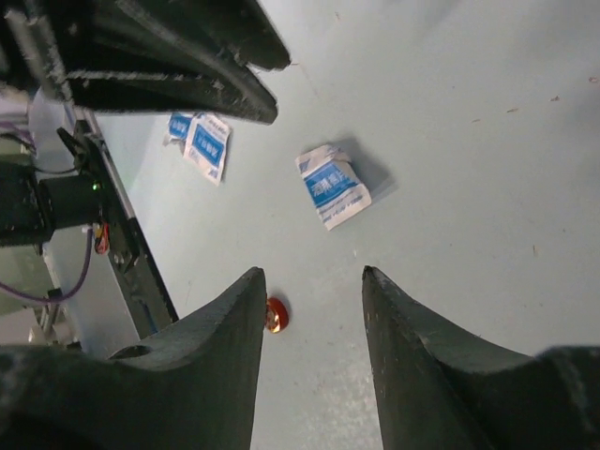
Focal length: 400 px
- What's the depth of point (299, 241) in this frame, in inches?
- Roughly 10.5 in.
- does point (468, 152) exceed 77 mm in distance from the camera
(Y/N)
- Y
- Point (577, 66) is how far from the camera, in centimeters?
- Around 13.6 cm.
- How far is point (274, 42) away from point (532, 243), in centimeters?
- ~13.6 cm
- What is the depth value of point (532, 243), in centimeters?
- Depth: 15.9 cm.
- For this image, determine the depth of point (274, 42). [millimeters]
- 172 mm.
